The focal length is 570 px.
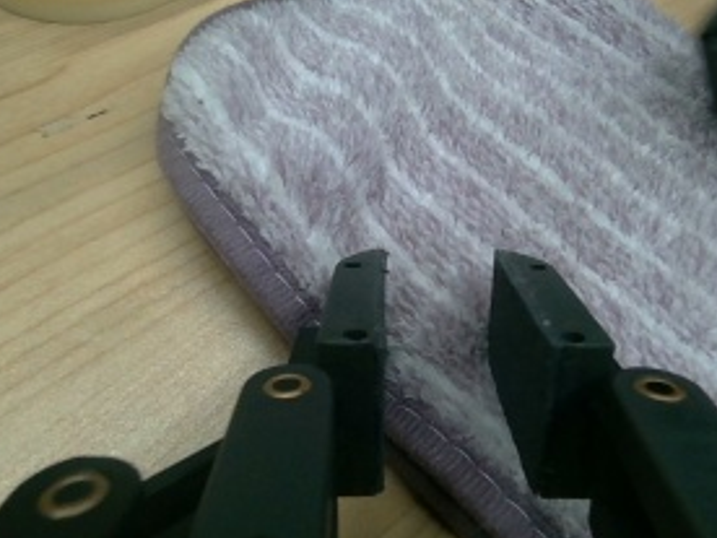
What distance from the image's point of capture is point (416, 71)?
0.140m

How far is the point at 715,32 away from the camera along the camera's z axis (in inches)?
5.10

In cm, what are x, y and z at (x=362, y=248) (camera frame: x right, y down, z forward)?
(0.1, -0.4, 10.4)

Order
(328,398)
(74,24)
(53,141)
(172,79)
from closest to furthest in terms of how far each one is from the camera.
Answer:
(328,398) < (172,79) < (53,141) < (74,24)

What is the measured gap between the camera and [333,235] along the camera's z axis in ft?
0.340

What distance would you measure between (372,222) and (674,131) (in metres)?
0.090

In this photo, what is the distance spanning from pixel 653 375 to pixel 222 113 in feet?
0.294

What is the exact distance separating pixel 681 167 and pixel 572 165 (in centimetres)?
3.4

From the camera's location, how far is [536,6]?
16.4cm

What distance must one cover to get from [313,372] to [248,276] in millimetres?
34

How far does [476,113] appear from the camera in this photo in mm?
134

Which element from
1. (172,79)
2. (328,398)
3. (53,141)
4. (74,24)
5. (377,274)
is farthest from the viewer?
(74,24)

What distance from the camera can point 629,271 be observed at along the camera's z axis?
107 millimetres

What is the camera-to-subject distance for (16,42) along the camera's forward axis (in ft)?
0.522

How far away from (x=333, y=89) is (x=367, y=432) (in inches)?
3.23

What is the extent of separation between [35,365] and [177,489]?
6.2 centimetres

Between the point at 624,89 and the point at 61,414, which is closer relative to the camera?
the point at 61,414

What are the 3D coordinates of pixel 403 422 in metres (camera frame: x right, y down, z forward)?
(0.007, 0.023, 0.085)

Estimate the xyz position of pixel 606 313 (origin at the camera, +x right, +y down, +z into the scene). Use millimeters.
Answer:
(45, 8, 100)

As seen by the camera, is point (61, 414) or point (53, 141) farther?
point (53, 141)

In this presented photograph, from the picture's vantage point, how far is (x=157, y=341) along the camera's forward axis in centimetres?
11.4

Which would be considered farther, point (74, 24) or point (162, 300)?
point (74, 24)

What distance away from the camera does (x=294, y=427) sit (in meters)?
0.061
